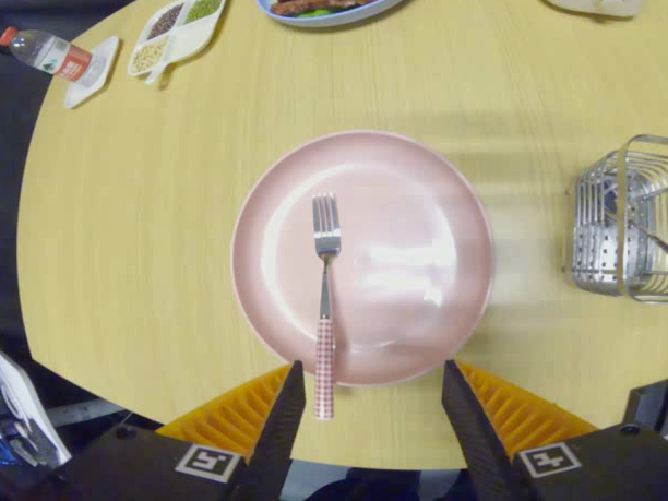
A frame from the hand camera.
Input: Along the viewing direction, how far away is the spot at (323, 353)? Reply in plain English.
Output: Relative to the camera, the spot at (323, 353) sits at a depth of 24.7 centimeters.
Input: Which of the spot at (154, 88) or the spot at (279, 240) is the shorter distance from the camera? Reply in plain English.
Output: The nearer to the camera, of the spot at (154, 88) and the spot at (279, 240), is the spot at (279, 240).
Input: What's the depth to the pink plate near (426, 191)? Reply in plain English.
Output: Seen from the camera, the pink plate near (426, 191) lies at a depth of 24.8 centimeters.
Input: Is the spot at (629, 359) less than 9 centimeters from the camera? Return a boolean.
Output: False
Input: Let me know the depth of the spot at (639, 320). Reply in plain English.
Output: In camera coordinates, the spot at (639, 320) has a depth of 19.3 centimeters.
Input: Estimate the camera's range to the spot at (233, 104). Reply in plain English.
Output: From the viewpoint of this photo, the spot at (233, 104) is 31.8 centimeters away.
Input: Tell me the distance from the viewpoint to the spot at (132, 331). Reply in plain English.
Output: The z-distance from the camera to the spot at (132, 331) is 33.8 centimeters.
